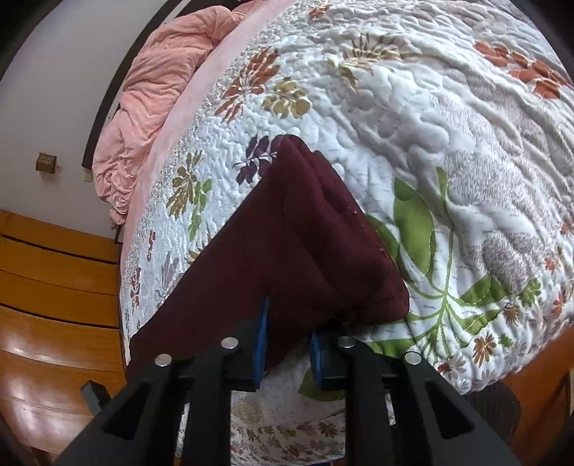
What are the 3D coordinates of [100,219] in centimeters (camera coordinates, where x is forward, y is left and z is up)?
(175.6, 204.5, 27.9)

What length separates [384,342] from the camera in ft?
0.288

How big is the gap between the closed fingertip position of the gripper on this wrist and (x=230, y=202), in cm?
14.3

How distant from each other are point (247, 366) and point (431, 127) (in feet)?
0.469

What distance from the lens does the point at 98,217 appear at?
5.670 feet

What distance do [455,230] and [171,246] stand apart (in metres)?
0.377

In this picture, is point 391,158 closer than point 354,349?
No

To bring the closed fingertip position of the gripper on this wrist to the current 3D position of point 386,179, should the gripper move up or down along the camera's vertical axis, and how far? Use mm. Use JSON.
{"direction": "up", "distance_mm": 73}

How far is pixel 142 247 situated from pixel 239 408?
0.516 metres

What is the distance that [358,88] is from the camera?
0.429 feet

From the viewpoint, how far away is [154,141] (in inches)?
37.58

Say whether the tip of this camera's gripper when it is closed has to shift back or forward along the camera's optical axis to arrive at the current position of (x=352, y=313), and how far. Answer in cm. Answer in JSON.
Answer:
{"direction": "back", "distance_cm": 3.0}

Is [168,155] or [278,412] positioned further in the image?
[168,155]

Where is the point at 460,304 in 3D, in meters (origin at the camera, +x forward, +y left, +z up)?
(0.069, -0.073, -0.025)

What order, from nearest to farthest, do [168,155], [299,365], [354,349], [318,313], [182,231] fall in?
[354,349] → [318,313] → [299,365] → [182,231] → [168,155]

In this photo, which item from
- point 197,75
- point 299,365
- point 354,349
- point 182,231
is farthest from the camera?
point 197,75

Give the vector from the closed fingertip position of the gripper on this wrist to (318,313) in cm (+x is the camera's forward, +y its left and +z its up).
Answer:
(-2.8, -1.4, 0.4)

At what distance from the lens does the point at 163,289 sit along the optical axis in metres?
0.335

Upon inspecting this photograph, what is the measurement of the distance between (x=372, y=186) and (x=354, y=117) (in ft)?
0.196

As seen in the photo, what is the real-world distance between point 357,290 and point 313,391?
2.86 inches

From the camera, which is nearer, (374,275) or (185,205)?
(374,275)

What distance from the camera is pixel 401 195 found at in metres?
0.103

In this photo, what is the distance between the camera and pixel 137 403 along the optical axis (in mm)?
44

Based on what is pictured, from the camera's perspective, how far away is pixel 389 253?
10.0 centimetres

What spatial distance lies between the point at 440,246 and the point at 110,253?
2.709m

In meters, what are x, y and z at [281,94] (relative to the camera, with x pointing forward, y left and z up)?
(0.205, 0.006, 0.169)

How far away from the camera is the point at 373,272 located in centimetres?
9.1
